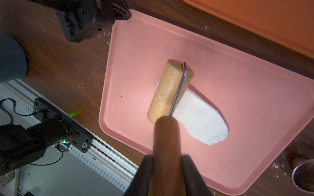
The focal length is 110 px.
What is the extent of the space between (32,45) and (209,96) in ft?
1.50

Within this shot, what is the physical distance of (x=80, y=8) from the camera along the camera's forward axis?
131mm

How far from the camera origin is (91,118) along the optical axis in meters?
0.30

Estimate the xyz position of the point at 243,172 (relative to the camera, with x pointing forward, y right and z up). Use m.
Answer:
(0.249, 0.188, -0.157)

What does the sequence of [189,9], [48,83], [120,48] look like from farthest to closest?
[48,83], [120,48], [189,9]

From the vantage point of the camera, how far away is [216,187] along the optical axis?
0.27 m

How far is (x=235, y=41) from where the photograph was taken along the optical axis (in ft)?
0.63

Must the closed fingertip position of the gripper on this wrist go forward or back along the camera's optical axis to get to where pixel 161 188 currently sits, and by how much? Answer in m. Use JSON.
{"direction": "back", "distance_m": 0.034}

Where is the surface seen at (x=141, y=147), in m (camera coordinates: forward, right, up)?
(0.288, -0.048, -0.121)

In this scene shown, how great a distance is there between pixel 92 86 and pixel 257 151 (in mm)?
400

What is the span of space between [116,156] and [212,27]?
377mm

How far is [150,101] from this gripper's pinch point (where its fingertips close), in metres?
0.16

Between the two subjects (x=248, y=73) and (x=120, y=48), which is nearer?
(x=248, y=73)

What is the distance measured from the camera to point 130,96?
25.9 centimetres

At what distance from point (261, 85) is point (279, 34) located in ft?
0.26

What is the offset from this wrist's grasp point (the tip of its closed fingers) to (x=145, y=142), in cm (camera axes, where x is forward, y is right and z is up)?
(18.9, -3.9, -5.5)

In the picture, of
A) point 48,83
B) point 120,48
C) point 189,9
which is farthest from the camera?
point 48,83

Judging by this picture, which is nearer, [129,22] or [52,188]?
[129,22]

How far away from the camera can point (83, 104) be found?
0.30 metres

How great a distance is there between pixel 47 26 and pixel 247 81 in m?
0.46

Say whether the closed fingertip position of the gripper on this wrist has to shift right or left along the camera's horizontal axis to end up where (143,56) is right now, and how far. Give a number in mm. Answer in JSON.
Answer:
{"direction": "left", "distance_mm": 35}

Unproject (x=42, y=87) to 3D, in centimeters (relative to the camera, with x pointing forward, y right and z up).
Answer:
(31.8, -33.9, 3.1)

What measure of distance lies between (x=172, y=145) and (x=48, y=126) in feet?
1.25

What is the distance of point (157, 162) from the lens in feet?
0.24

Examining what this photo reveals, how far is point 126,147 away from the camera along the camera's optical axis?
0.30 metres

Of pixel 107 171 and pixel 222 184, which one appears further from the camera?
pixel 107 171

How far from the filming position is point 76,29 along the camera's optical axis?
14.2 centimetres
